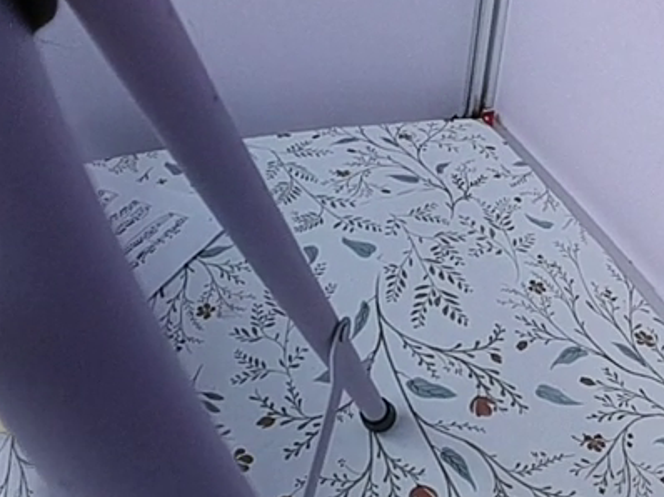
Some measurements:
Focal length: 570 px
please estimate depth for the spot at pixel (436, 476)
Along the camera's viewing axis, the spot at pixel (436, 476) is 11.5in out.
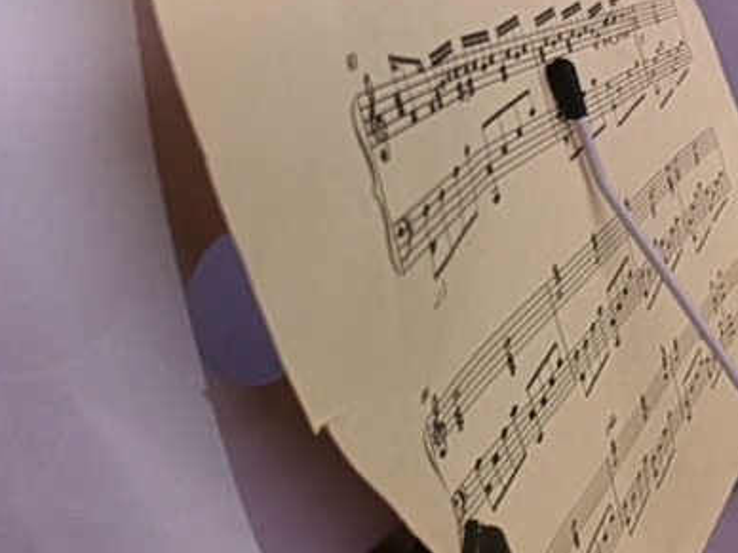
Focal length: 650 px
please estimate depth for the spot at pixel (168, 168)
Along the camera's viewing axis, the spot at pixel (168, 168) is 2.8in out.
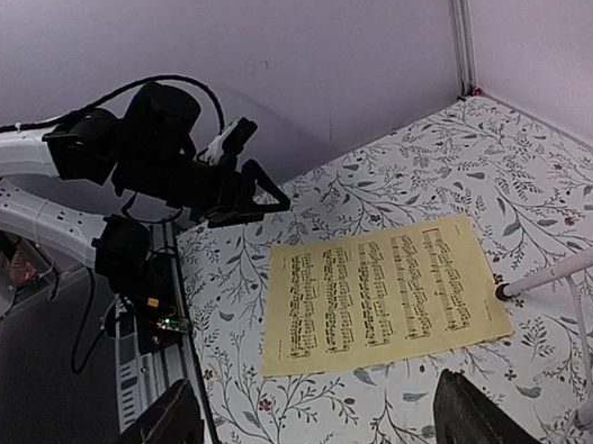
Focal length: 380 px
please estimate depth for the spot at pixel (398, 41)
Along the camera's viewing axis, the spot at pixel (398, 41) is 27.7in out.
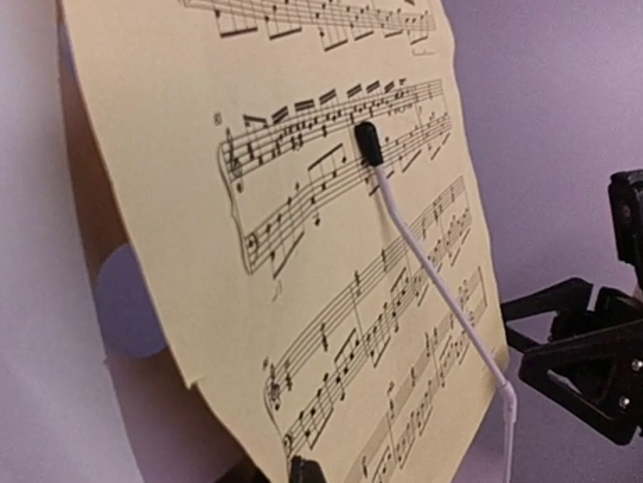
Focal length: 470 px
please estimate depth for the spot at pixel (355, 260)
Along the camera's viewing axis, the spot at pixel (355, 260) is 4.9in out.
